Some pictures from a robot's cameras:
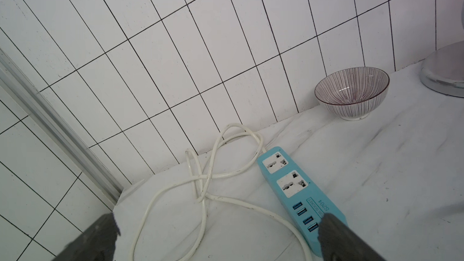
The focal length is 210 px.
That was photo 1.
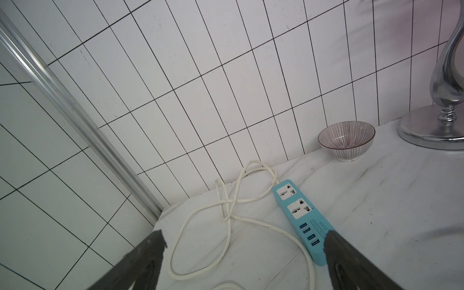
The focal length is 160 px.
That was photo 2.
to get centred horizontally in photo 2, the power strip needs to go left.
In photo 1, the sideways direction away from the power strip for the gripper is left.
